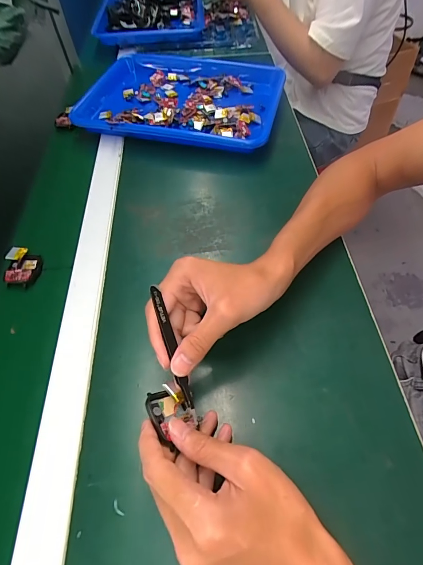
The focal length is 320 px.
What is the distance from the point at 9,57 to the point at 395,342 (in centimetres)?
159.5

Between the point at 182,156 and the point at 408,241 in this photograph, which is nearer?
the point at 182,156

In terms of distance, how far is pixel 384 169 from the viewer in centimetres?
37.7

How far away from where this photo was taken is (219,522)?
0.613 feet

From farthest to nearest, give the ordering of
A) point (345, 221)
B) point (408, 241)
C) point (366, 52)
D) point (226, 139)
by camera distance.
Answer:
point (408, 241), point (366, 52), point (226, 139), point (345, 221)

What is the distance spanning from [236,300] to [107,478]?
7.34 inches

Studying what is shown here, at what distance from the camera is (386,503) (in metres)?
0.261

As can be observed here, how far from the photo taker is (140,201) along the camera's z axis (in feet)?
1.505

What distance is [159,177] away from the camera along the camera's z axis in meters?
0.498

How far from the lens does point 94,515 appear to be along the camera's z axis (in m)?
0.261

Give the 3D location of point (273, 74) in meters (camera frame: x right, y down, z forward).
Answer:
(0.115, -0.388, 0.606)

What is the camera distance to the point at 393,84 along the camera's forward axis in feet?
4.154

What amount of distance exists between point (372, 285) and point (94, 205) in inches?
42.03

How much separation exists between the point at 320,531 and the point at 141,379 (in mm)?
189

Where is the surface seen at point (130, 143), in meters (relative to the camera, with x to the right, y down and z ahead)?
(-0.136, -0.232, 0.545)

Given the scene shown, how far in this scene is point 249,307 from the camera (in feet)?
0.886

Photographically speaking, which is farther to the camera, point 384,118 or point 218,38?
point 384,118

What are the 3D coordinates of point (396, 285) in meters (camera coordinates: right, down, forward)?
(0.672, 0.009, 1.178)

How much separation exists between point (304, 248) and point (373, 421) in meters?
0.170

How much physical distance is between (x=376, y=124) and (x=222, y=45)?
36.57 inches

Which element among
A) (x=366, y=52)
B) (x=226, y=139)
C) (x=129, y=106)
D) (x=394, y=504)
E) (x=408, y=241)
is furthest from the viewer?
(x=408, y=241)

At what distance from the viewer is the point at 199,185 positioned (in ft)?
1.579
